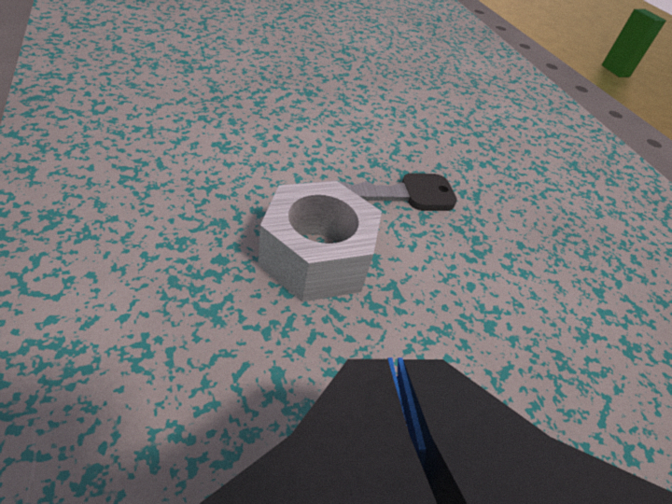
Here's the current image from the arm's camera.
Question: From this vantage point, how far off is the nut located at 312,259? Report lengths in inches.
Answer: 5 in

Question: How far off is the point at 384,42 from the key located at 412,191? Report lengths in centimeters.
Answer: 14 cm

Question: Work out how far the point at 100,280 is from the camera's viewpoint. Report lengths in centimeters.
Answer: 13 cm

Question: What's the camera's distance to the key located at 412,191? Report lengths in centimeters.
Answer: 17 cm

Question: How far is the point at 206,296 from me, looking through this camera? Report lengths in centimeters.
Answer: 13 cm

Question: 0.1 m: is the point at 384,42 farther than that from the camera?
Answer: yes

